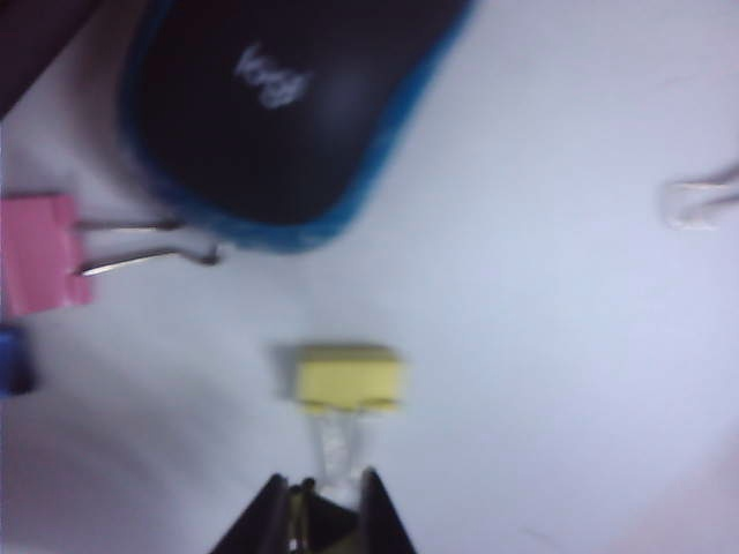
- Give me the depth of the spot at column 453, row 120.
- 13.2 cm
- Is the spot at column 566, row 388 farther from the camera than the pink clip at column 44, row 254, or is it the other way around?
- The spot at column 566, row 388
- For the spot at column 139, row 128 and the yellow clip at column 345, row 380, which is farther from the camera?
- The yellow clip at column 345, row 380
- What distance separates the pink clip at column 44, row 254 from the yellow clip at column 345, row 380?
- 7.4 cm
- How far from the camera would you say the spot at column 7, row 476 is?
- 12.4 cm
